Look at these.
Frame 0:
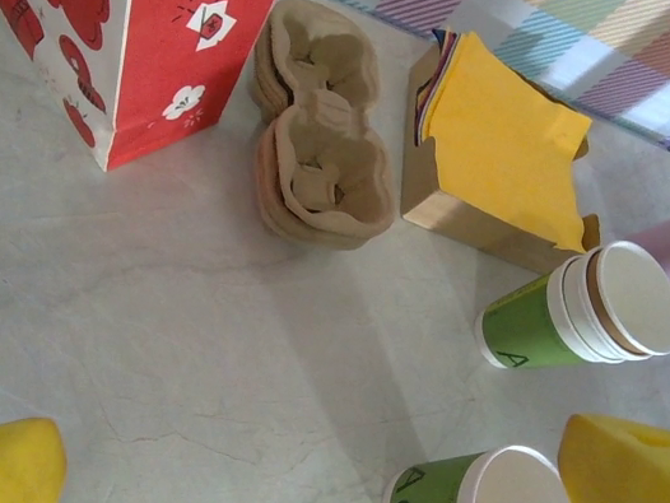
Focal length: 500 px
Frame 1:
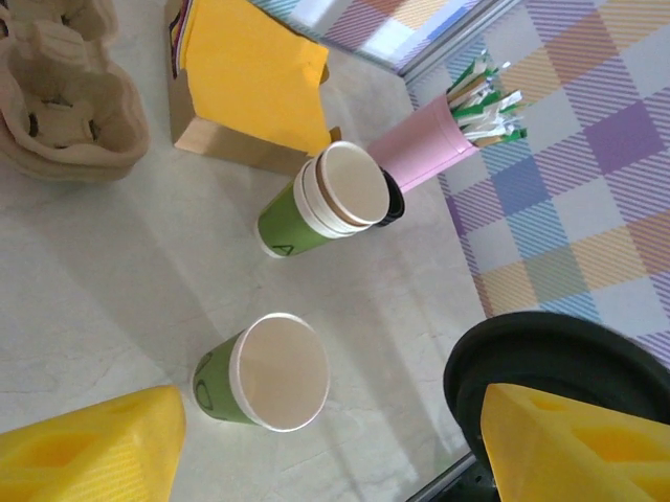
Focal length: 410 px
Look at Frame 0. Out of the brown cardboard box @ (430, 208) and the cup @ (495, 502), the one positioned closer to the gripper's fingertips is the cup.
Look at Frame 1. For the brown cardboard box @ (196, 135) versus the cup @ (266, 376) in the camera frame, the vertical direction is up.
